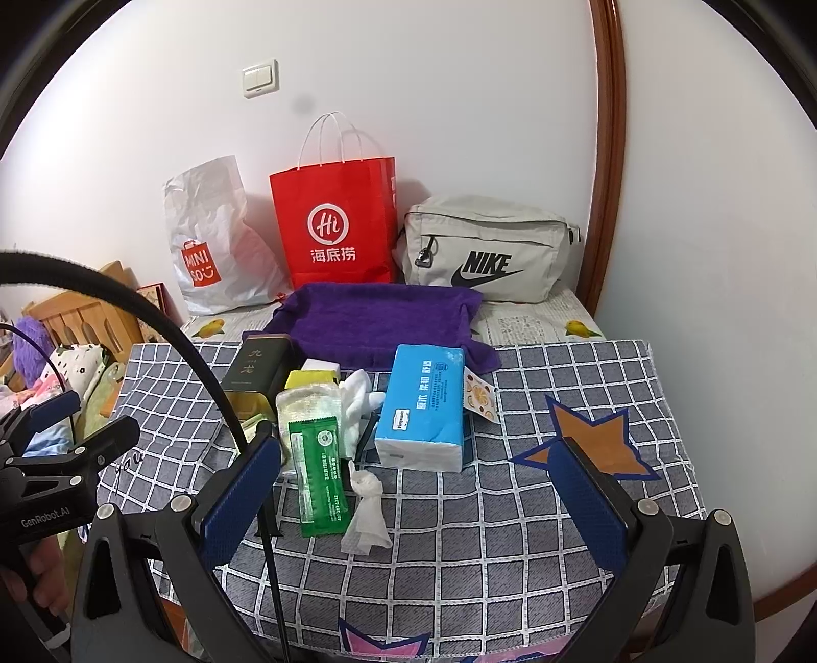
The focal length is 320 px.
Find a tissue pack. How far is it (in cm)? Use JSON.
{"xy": [424, 408], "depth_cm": 32.4}
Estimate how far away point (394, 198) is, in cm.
59.6
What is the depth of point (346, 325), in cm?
55.0
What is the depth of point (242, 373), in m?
0.367
